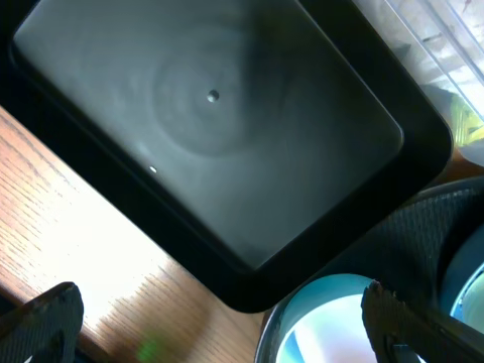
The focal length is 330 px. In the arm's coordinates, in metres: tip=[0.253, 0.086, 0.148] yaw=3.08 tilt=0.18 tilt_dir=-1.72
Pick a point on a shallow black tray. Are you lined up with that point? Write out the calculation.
Shallow black tray: pixel (251, 278)
Where the gripper would land: (219, 170)
Error right in the image ≈ 0.027 m
Error up in the image ≈ -0.090 m
Image right, in the arm's axes = (cos(yaw), sin(yaw)) = (cos(3.08), sin(3.08)) = (-0.998, 0.062)
Image up, in the arm's axes = (-sin(yaw), cos(yaw)) = (-0.062, -0.998)
Move = error right × image right + error up × image up = 0.027 × (-0.998, 0.062) + (-0.090) × (-0.062, -0.998) = (-0.021, 0.091) m
Target = tip + move = (0.253, 0.086) + (-0.021, 0.091) = (0.232, 0.177) m
Distance to move = √((-0.021)² + 0.091²) = 0.093 m
Lined up (within 0.02 m)? 0.093 ≥ 0.02, so no
